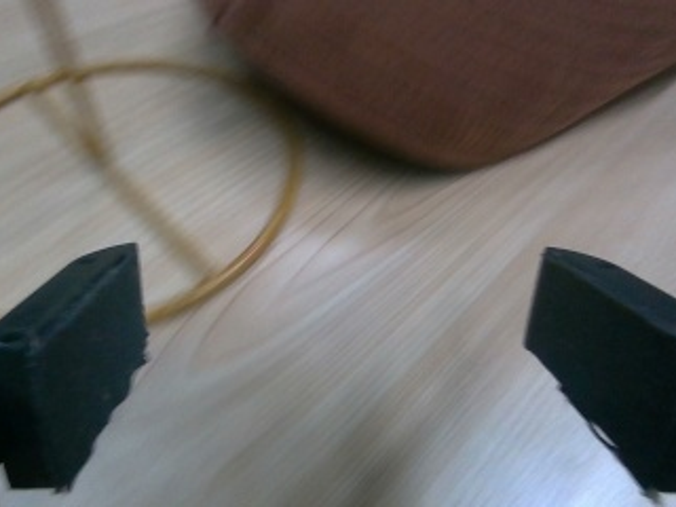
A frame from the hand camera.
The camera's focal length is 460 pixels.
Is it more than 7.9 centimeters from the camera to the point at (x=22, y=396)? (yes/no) No
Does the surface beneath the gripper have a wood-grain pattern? Yes, the pale surface shows a wood-grain pattern.
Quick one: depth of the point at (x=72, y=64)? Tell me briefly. The camera is separated from the point at (x=72, y=64) by 23.7 centimeters.
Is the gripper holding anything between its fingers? No, nothing is held.
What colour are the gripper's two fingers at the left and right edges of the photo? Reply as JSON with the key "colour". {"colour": "black"}
